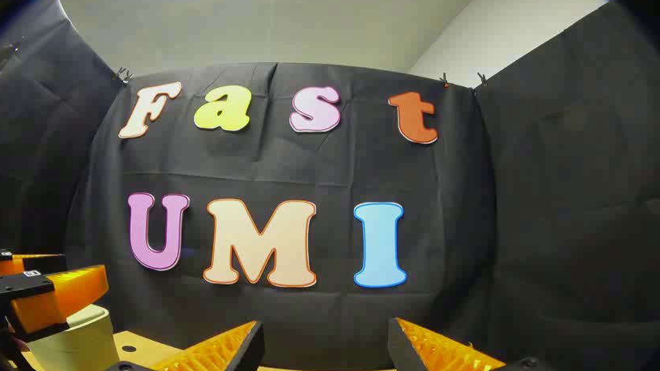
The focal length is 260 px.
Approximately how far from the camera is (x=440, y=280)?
2.465 ft

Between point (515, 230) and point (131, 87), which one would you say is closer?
point (515, 230)

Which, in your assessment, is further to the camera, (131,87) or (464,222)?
(131,87)

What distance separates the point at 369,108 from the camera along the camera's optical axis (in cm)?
96.0

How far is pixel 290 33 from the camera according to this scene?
6.729 ft

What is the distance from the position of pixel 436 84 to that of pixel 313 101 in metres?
0.570

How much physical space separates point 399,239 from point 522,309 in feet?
1.733

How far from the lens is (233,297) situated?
2.344ft

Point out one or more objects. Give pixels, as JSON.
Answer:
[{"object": "bin", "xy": [77, 354]}]

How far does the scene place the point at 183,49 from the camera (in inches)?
78.53

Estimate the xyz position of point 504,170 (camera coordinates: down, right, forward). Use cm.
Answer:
(-9.5, 66.3, 84.6)

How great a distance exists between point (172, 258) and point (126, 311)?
33.6cm

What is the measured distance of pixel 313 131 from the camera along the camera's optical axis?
92.5 centimetres

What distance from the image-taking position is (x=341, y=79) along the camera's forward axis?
1010 mm

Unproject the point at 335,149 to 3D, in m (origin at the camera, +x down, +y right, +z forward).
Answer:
(-0.142, 0.020, 0.898)

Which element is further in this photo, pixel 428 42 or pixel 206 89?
pixel 428 42

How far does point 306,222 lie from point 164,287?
571mm

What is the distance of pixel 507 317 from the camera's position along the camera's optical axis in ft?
2.125
